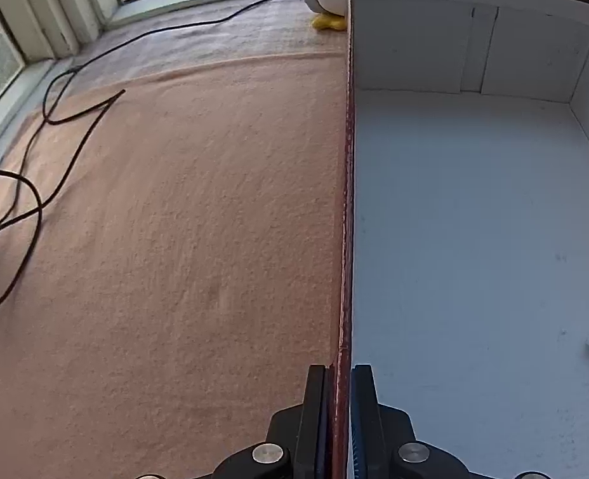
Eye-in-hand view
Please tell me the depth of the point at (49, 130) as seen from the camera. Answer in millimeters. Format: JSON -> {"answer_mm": 340}
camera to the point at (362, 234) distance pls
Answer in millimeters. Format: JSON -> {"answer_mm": 211}
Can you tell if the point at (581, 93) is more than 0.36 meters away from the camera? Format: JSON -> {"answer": false}
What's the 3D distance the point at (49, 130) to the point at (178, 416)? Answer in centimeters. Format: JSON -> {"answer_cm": 32.9}
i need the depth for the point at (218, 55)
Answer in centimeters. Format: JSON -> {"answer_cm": 34.9}
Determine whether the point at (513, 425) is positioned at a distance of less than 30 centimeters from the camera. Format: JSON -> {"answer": true}
